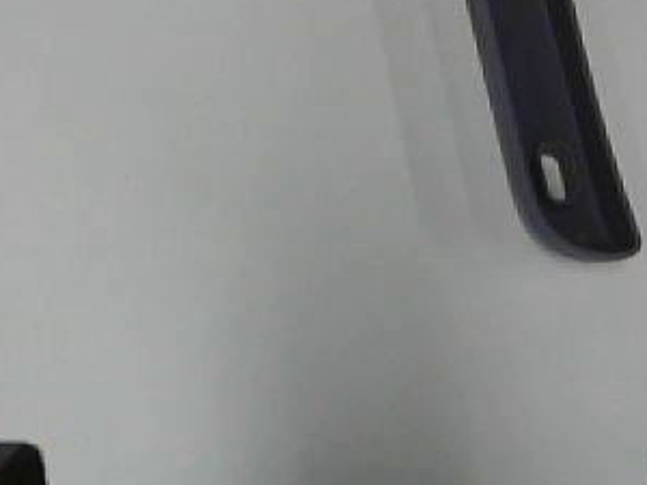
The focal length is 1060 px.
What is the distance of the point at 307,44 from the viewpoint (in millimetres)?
333

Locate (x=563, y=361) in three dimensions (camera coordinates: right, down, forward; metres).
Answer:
(0.070, 0.034, 0.308)

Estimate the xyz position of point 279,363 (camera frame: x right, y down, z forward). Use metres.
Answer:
(-0.013, 0.035, 0.307)

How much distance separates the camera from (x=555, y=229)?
0.31 metres

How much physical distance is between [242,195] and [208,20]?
5.9cm

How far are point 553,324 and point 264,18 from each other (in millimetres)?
130

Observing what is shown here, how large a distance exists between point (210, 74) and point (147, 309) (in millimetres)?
76

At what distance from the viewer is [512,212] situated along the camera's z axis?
32.0 centimetres

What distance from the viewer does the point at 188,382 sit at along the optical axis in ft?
1.00

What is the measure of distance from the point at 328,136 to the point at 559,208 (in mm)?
73

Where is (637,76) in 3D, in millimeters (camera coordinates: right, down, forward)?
(99, -52, 333)

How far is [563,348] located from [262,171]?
10.4 cm

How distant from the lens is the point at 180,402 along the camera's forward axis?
304 mm

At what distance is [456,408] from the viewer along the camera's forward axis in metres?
0.30

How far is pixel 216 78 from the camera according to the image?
1.080 feet

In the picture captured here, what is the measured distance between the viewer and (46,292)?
31.1cm

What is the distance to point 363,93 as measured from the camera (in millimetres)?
329

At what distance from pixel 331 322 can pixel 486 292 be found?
0.05 metres
